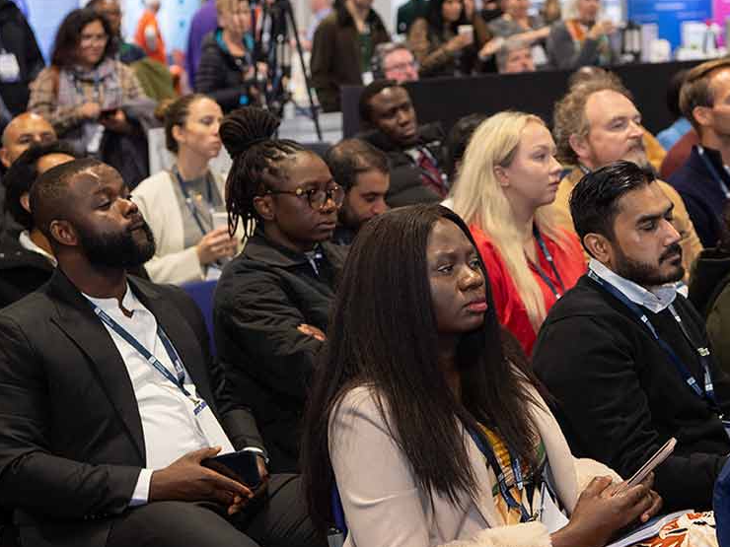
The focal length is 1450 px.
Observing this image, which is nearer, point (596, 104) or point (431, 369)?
point (431, 369)

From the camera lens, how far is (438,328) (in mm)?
2380

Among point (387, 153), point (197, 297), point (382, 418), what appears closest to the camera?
point (382, 418)

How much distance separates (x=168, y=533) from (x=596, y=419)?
2.85ft

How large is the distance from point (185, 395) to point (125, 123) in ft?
10.8

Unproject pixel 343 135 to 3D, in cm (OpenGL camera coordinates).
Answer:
(-10, 66, -691)

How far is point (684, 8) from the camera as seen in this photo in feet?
46.5

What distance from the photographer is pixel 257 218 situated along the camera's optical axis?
3734 mm

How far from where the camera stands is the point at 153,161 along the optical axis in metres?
6.01

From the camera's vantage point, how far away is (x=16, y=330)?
2988 mm

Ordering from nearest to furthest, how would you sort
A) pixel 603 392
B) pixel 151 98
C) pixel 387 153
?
pixel 603 392 → pixel 387 153 → pixel 151 98

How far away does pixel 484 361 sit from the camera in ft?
8.17

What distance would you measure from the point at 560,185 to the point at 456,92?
2682 millimetres

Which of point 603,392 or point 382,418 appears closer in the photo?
point 382,418

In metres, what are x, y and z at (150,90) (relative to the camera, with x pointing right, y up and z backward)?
(-1.13, 0.97, -7.71)

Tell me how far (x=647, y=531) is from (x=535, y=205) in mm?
1588

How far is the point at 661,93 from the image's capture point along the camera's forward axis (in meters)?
8.24

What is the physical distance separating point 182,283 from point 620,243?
177cm

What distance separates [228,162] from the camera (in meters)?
5.96

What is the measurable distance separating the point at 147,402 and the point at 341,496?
955mm

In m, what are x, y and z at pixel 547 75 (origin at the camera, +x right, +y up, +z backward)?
(0.98, 1.06, -7.71)

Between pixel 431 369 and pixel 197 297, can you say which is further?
pixel 197 297

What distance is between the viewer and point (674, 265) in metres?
2.99
